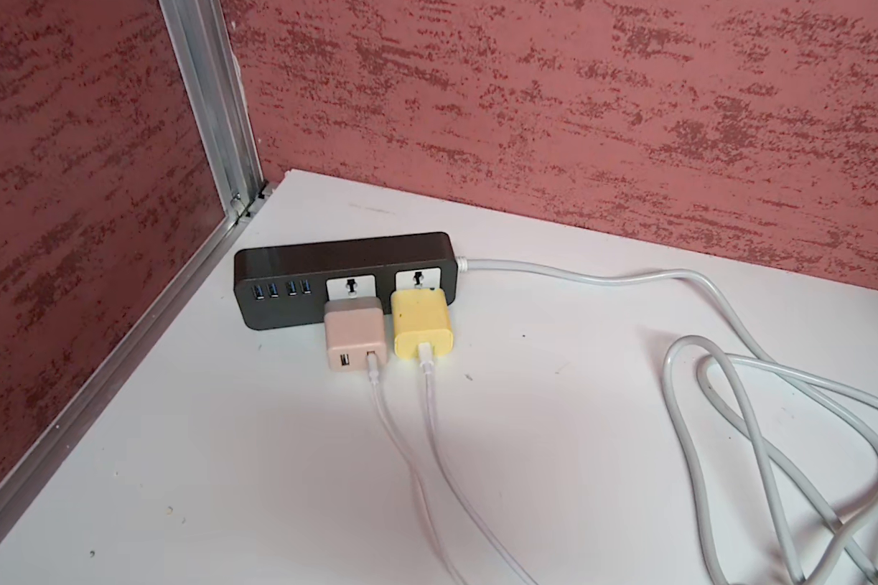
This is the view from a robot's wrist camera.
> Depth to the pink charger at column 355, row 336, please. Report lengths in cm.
I'd estimate 33.9 cm.
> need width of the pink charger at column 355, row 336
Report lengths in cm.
Looks like 4.1 cm.
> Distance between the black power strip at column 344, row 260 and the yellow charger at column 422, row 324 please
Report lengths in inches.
2.8 in
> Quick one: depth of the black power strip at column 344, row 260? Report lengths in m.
0.350 m.
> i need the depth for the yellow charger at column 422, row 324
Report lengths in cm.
35.2 cm from the camera.
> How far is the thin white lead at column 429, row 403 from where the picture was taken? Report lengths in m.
Roughly 0.338 m.
